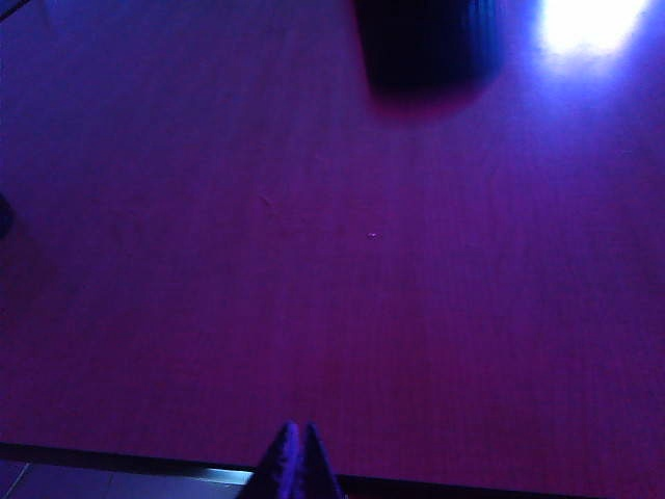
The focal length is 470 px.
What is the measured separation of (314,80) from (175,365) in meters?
0.318

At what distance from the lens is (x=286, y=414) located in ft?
0.809

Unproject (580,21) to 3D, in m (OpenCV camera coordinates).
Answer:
(0.265, -0.248, 0.519)

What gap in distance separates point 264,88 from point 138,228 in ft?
0.661

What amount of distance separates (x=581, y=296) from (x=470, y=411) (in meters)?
0.102

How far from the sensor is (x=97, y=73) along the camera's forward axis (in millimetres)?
523

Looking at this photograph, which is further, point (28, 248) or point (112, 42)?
point (112, 42)

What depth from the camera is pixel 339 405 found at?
0.247 m

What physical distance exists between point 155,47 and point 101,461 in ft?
1.550

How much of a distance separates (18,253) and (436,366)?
305 millimetres

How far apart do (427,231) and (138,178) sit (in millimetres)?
241

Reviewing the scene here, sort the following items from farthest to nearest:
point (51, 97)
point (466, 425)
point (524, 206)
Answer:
point (51, 97), point (524, 206), point (466, 425)

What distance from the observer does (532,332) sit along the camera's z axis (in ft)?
0.876

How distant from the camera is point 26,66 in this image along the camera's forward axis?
552mm

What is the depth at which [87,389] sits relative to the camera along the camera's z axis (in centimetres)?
26.9

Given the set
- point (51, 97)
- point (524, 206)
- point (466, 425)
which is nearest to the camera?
point (466, 425)

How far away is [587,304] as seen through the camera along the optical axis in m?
0.277

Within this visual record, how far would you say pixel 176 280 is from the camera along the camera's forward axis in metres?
0.318

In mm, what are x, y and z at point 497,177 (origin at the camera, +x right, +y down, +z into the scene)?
(120, -53, 358)

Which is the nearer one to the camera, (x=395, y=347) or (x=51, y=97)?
(x=395, y=347)

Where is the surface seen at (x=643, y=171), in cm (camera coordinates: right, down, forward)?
(22.5, -5.7, 35.0)

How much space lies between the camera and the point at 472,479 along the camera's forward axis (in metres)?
0.218

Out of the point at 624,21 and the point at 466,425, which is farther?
the point at 624,21
